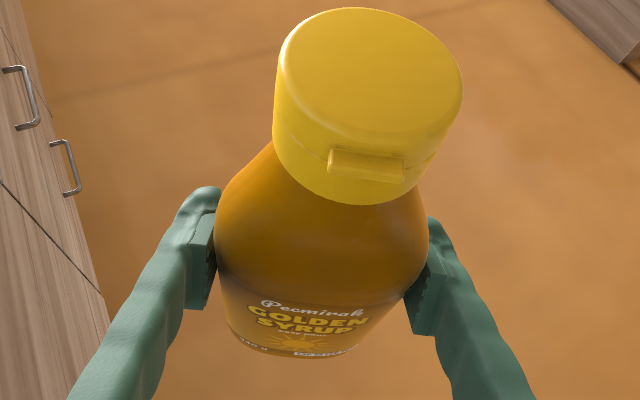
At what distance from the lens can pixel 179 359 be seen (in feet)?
3.59

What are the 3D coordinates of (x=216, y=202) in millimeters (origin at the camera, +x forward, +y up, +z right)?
(159, -1, -38)

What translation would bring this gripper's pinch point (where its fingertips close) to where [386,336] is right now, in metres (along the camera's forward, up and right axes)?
(1.020, -0.361, 0.186)

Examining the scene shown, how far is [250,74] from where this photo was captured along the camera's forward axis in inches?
64.48

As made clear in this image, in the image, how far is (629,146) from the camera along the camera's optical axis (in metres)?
1.72

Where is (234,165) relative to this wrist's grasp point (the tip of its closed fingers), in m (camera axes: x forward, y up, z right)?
(1.241, 0.129, -0.277)

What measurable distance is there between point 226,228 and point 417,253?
57 mm

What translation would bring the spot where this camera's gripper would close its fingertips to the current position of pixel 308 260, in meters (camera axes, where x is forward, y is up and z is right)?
(-0.055, -0.001, -0.001)

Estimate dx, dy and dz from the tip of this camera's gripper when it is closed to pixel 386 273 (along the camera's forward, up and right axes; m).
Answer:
(-0.049, -0.005, 0.022)

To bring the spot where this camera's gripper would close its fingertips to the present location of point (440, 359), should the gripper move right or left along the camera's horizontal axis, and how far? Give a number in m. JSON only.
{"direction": "right", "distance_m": 0.039}

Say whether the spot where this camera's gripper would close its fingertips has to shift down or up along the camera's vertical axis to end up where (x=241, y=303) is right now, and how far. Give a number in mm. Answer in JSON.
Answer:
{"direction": "down", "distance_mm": 21}

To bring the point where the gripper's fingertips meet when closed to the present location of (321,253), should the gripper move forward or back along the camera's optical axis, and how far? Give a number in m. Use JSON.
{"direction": "back", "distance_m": 0.057}

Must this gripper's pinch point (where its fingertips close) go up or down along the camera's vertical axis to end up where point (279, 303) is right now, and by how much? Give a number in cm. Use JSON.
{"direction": "down", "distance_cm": 1.8}

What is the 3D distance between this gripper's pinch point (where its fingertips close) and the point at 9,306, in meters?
0.48

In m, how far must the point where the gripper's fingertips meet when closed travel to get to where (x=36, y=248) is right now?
0.66

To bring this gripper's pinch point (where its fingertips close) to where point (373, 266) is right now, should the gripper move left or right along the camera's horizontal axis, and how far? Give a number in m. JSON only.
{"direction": "right", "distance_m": 0.018}

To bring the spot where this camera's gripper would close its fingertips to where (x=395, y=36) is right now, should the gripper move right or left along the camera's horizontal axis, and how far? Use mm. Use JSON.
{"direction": "right", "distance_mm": 18}

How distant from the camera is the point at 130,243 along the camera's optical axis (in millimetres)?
1233

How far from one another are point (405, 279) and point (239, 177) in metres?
0.06

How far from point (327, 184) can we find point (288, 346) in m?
0.13
